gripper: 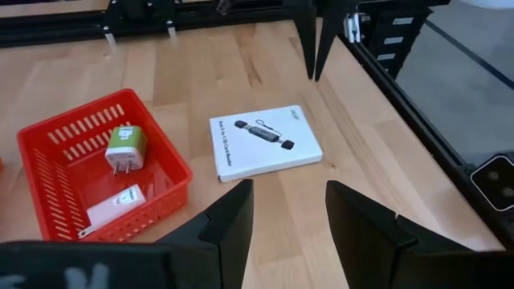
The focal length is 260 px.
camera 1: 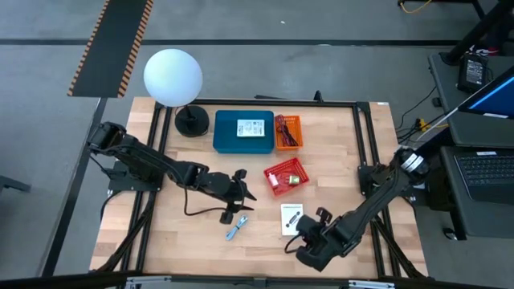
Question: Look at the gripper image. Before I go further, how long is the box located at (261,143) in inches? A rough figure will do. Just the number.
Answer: 5

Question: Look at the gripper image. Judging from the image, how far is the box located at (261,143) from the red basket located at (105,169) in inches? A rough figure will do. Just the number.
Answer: 7

